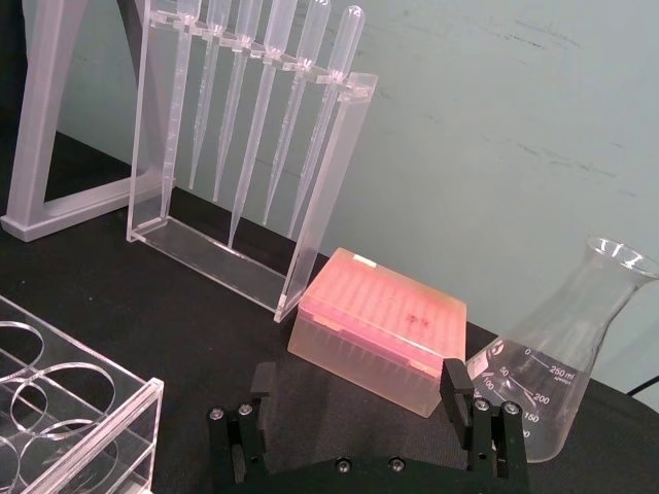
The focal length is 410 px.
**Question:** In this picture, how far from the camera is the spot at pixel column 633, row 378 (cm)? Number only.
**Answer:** 68.4

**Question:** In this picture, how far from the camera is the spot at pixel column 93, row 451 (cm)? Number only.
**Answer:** 12.6

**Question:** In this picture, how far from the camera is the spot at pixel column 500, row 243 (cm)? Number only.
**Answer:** 66.4

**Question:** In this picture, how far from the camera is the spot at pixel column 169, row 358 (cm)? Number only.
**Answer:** 26.0

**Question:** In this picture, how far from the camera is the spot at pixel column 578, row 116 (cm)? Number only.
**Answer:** 55.7

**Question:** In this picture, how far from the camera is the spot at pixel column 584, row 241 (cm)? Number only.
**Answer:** 62.1

